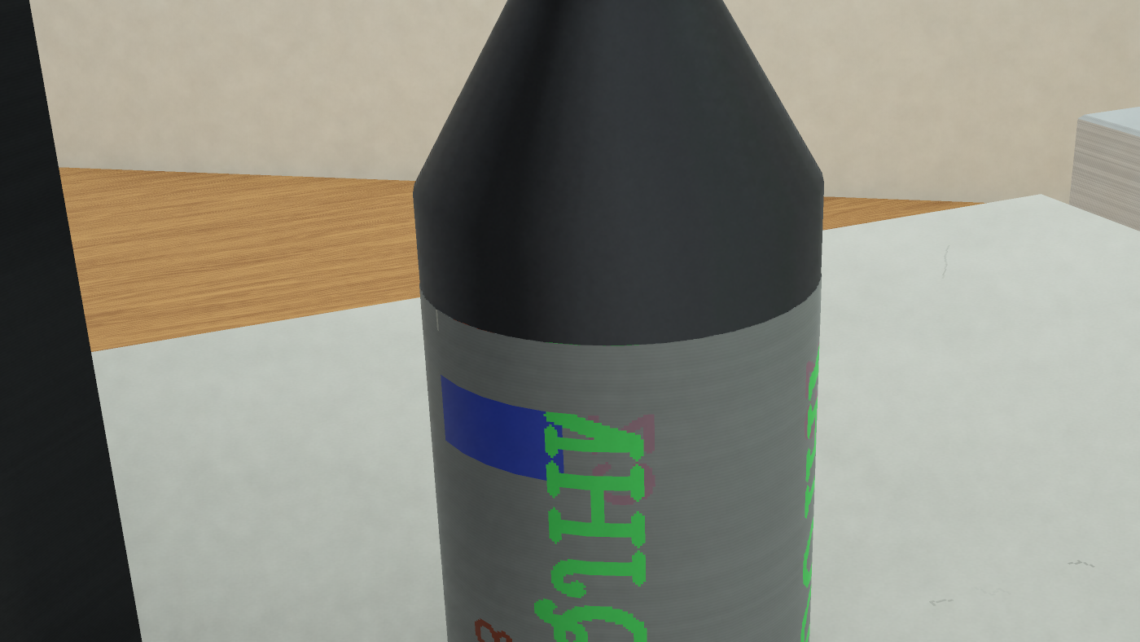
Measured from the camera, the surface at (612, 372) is 6.8 in away.
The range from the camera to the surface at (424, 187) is 7.3 in.
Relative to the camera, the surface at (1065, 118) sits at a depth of 103.3 in.
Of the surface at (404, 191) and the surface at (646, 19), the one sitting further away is the surface at (404, 191).
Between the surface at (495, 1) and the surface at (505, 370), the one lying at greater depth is the surface at (495, 1).
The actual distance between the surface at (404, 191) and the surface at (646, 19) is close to 110.3 in.
